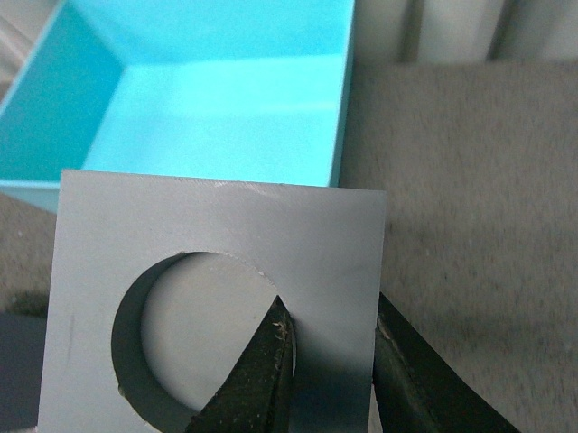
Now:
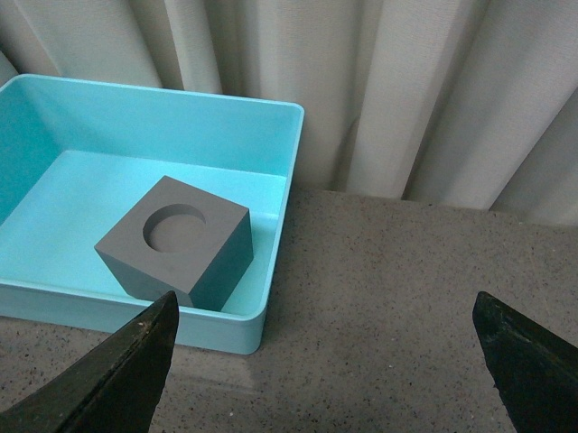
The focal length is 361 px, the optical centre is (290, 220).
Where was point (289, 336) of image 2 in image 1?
hidden
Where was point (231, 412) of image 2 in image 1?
hidden
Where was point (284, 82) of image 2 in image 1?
out of view
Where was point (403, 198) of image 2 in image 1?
[488, 57]
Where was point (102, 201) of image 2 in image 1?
[169, 112]
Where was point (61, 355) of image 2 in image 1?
hidden
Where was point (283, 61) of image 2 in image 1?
out of view
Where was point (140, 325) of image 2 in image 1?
on the gripper
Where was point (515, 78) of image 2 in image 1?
out of view
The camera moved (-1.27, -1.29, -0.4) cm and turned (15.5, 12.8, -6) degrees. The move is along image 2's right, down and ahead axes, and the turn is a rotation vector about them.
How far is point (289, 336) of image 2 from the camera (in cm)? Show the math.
In image 1: hidden, so can't triangulate
Depth ≈ 31.9 cm
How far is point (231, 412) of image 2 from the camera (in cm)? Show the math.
In image 1: hidden, so can't triangulate
Depth ≈ 28.0 cm
